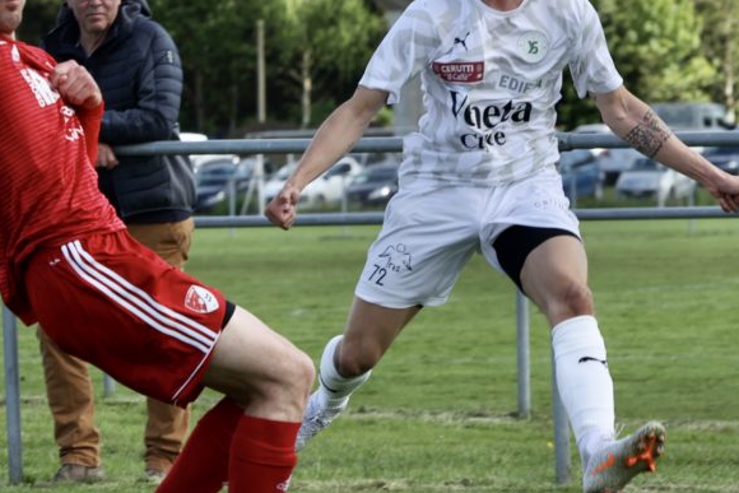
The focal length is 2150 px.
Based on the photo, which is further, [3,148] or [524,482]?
[524,482]

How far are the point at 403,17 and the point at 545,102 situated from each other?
20.6 inches

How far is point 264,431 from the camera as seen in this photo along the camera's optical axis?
5.64m

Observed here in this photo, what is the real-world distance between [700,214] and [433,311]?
11.9 meters

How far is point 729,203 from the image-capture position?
6975mm

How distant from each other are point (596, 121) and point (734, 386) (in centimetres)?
6568

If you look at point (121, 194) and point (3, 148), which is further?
point (121, 194)

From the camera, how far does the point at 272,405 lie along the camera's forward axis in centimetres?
565

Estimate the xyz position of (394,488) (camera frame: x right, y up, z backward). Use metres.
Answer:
(0.10, -0.98, -8.74)

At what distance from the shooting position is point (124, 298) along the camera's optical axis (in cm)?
544

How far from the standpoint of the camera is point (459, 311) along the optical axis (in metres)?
21.5

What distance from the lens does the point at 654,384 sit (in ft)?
46.3

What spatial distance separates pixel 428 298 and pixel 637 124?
0.90 m

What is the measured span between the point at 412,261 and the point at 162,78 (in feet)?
8.22

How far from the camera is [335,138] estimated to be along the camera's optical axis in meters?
6.78

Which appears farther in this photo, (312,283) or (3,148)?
(312,283)

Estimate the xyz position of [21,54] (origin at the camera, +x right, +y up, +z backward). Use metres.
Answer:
(-0.90, 0.50, -5.58)

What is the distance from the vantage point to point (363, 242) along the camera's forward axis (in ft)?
102

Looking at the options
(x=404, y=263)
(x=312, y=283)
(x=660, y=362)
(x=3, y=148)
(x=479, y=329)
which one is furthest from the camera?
(x=312, y=283)

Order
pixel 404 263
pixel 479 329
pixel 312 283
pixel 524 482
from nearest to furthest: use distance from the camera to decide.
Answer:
pixel 404 263 → pixel 524 482 → pixel 479 329 → pixel 312 283

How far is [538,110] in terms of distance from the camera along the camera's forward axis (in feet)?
22.1

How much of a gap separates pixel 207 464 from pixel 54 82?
1.11m

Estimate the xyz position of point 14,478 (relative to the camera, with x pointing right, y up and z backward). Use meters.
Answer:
(-1.48, -0.96, -9.10)
